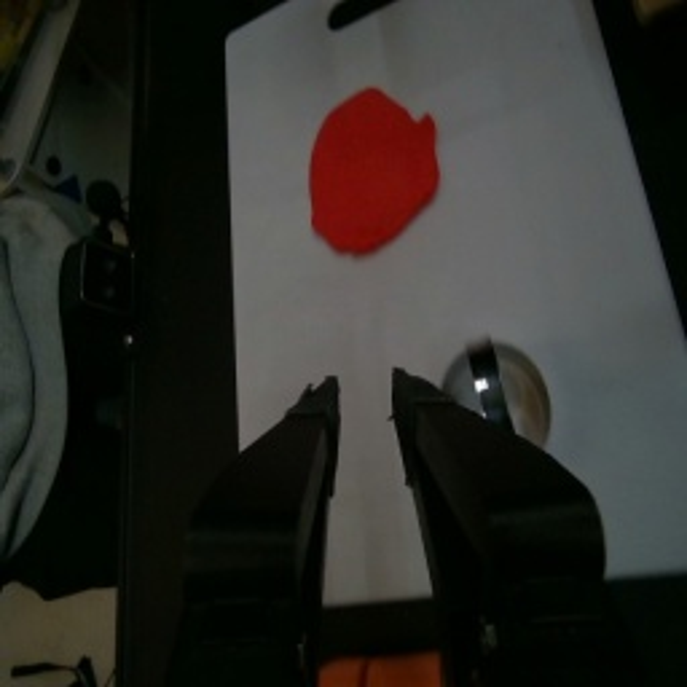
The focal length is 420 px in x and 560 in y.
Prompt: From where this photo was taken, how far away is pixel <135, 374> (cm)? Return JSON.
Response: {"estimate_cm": 36.0}

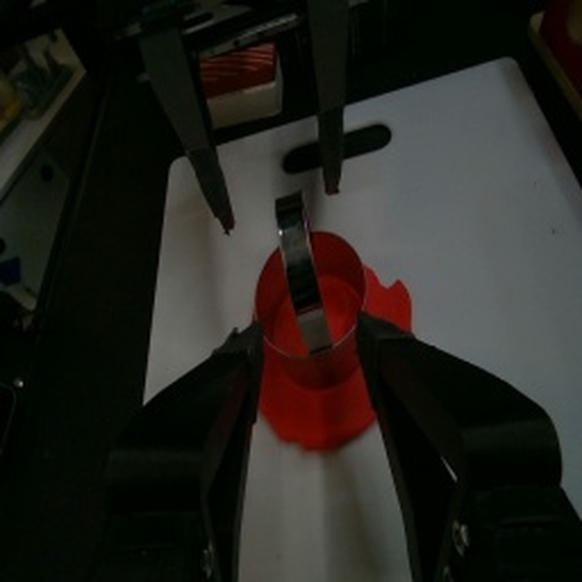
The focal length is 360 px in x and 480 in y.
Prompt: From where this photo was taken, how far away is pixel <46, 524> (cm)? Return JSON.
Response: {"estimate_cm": 22.0}

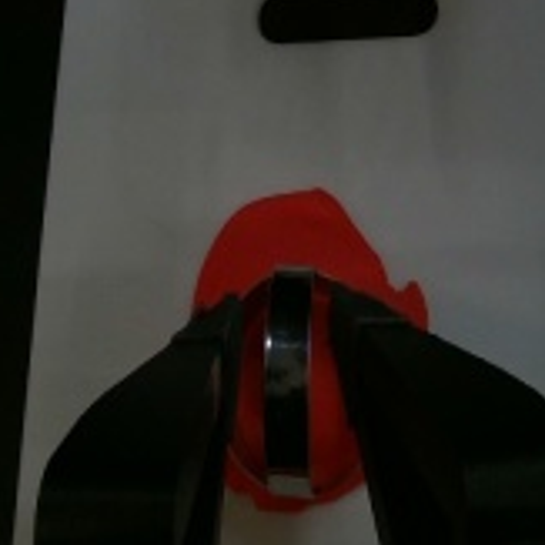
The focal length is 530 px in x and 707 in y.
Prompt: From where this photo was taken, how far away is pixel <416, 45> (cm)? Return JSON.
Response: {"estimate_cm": 24.7}

